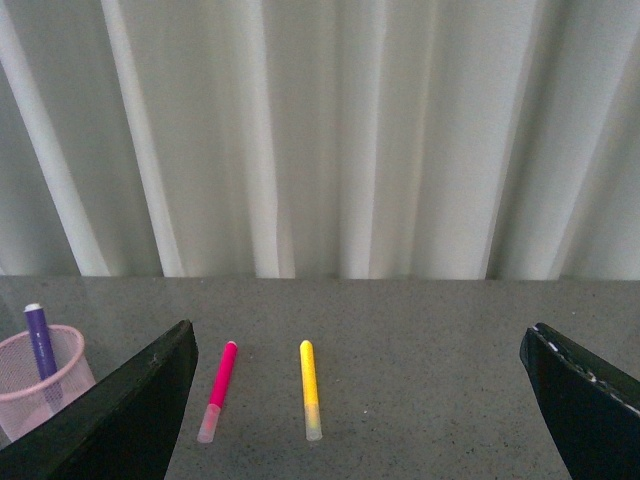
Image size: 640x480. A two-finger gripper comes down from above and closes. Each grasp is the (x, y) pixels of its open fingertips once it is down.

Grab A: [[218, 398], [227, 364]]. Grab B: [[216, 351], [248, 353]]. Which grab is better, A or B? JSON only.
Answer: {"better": "B", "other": "too_narrow"}

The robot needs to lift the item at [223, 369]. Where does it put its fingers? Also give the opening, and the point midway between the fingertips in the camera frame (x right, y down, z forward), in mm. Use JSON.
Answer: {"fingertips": [[207, 381], [238, 382]], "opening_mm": 36, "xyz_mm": [-113, 158, 459]}

